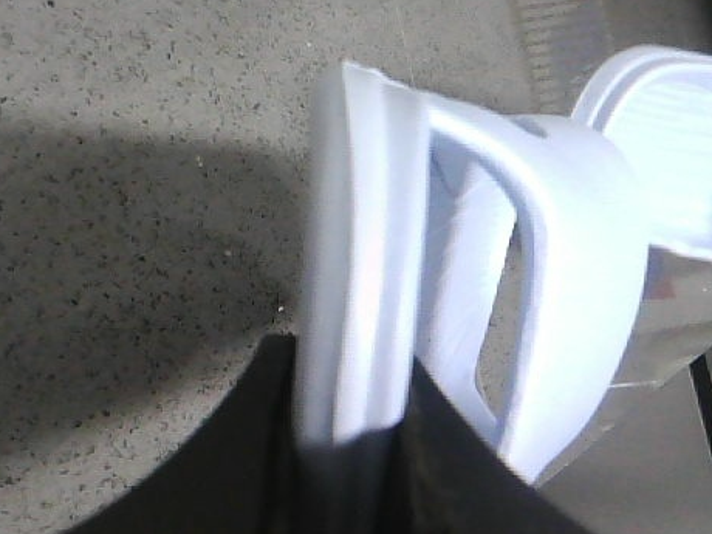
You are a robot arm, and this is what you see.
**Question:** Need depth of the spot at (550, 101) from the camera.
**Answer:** 68 cm

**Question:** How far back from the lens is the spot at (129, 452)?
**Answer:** 27 cm

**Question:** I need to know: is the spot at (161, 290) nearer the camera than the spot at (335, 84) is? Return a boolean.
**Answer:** false

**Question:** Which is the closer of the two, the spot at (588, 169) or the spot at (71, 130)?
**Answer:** the spot at (588, 169)

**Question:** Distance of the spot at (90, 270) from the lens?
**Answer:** 27 cm

